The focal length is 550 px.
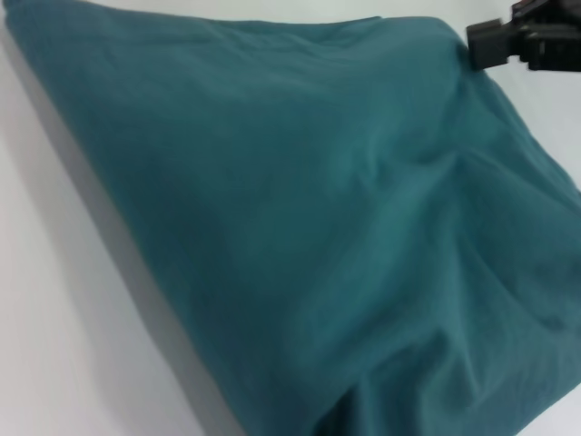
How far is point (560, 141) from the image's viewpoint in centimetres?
48.6

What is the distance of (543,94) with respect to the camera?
0.517 metres

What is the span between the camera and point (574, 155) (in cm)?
49.0
